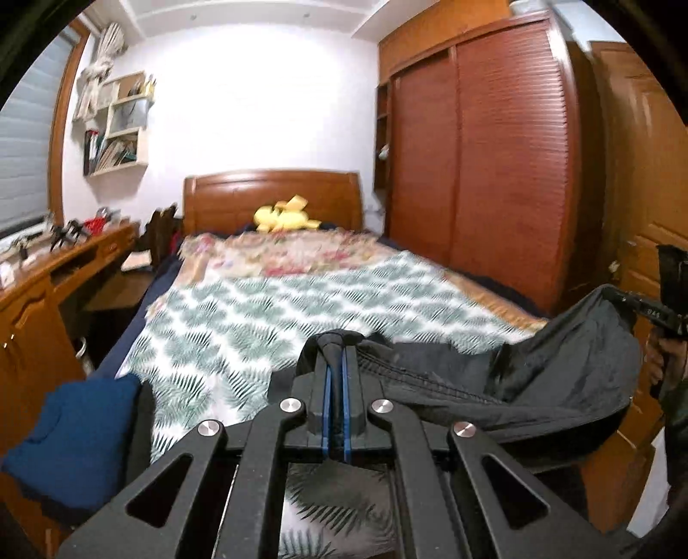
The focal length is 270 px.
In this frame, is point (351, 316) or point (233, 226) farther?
point (233, 226)

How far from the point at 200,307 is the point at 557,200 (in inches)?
54.18

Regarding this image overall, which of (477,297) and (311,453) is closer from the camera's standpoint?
(311,453)

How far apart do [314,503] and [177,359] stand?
0.49 meters

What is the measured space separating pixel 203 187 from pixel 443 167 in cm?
159.8

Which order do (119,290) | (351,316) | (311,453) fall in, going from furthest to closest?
(119,290)
(351,316)
(311,453)

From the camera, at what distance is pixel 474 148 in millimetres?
1045

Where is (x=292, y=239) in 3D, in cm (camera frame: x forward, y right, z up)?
(165.0, -28.6, 32.6)

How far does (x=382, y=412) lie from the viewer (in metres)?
0.08

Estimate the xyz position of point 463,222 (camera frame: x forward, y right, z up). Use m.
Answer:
(1.226, 0.644, 0.354)

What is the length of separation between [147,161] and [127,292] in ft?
3.50

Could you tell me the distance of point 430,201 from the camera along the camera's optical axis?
1.45 metres

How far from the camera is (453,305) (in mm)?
876

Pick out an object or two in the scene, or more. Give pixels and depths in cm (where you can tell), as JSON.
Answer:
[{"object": "leaf-print bedspread", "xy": [267, 314], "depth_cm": 81.5}, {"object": "black jacket", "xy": [559, 379]}]

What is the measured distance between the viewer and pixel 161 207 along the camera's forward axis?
62.20 inches

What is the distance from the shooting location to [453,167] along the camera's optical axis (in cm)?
121.6

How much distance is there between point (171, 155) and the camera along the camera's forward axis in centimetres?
147.7

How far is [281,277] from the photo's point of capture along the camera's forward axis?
1.13 meters
